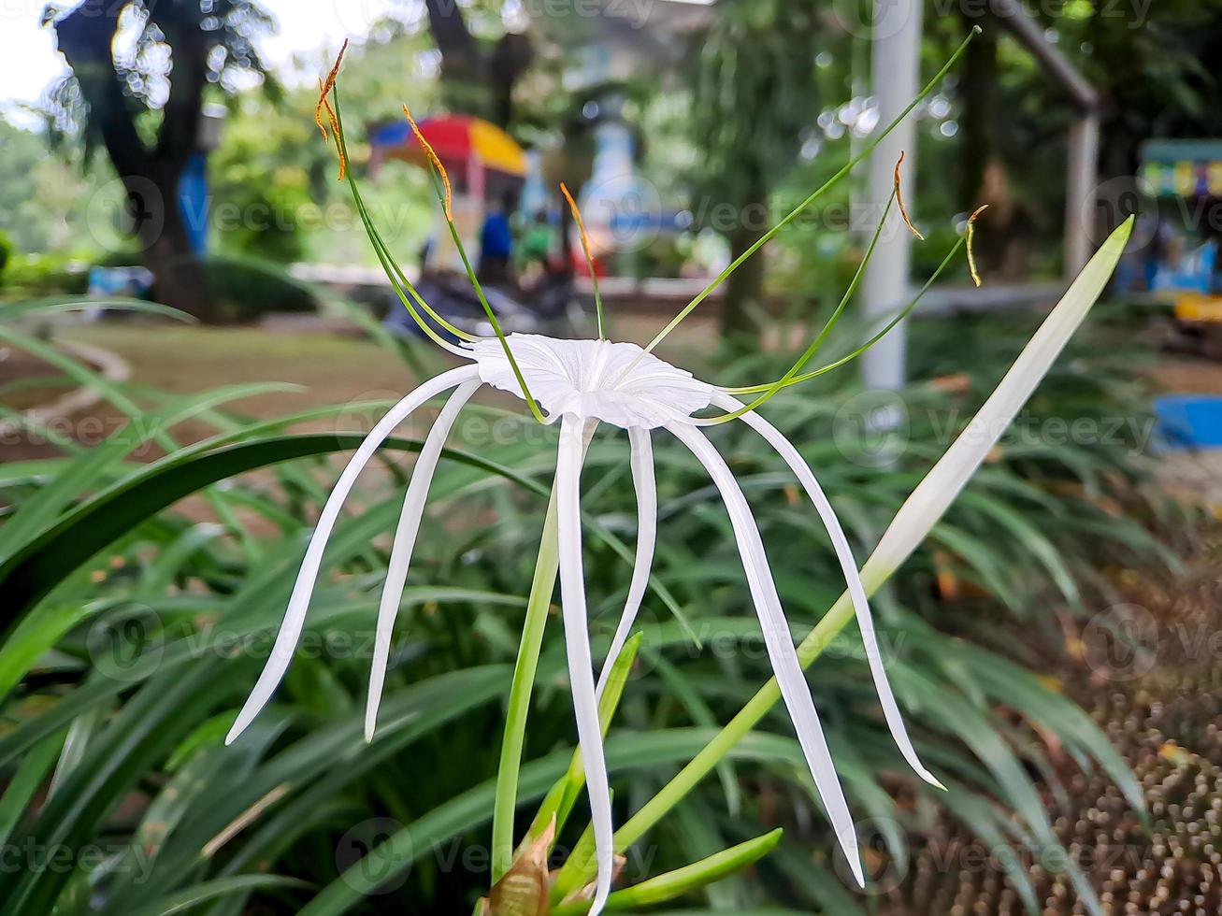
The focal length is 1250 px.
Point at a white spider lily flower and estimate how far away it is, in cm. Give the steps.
Position in the image: (578, 411)
Edges: (387, 417), (935, 783)
Span in the image = √((935 - 387)² + (783 - 417)²) = 659 px
Actual span ≈ 16.2 cm
Depth = focal length × actual span / span in the image = 1250 × 16.2 / 659 = 30.7 cm
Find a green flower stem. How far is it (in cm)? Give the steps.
Position in the image: (522, 693)
Edges: (493, 880), (555, 491)
Span in the image = √((555 - 493)² + (880 - 491)²) = 394 px
Actual span ≈ 10.7 cm
Depth = focal length × actual span / span in the image = 1250 × 10.7 / 394 = 33.9 cm
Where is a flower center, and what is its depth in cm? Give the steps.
Position in the image: (594, 380)
Edges: (474, 355), (709, 402)
Span in the image = √((709 - 474)² + (402 - 355)²) = 240 px
Actual span ≈ 6.1 cm
Depth = focal length × actual span / span in the image = 1250 × 6.1 / 240 = 31.8 cm
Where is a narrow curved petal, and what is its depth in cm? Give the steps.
Position in the image: (777, 642)
Edges: (693, 426), (862, 884)
Span in the image = √((862 - 693)² + (884 - 426)²) = 488 px
Actual span ≈ 11.5 cm
Depth = focal length × actual span / span in the image = 1250 × 11.5 / 488 = 29.5 cm
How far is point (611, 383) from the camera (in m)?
0.32
